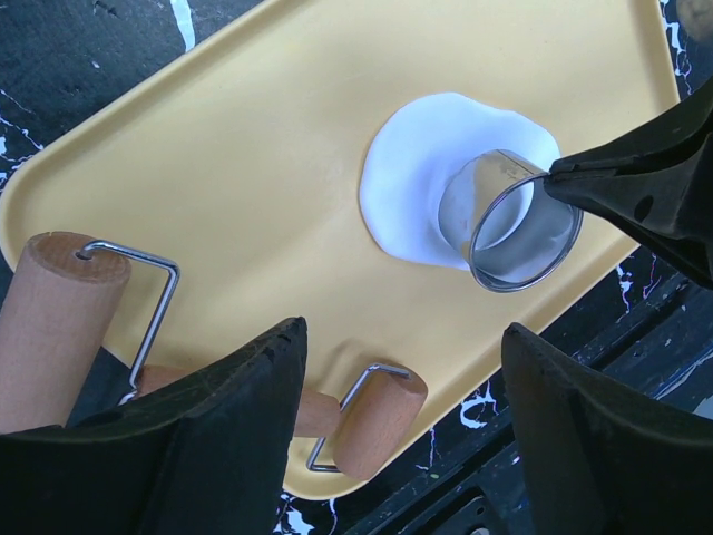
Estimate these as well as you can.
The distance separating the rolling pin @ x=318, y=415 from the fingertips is 10 cm.
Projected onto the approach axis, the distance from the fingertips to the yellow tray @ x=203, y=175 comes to 7 cm.
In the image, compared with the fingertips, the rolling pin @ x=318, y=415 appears lower.
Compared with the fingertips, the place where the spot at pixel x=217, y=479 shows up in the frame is lower.
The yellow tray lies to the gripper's left.
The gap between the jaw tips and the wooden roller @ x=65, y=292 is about 10 cm.
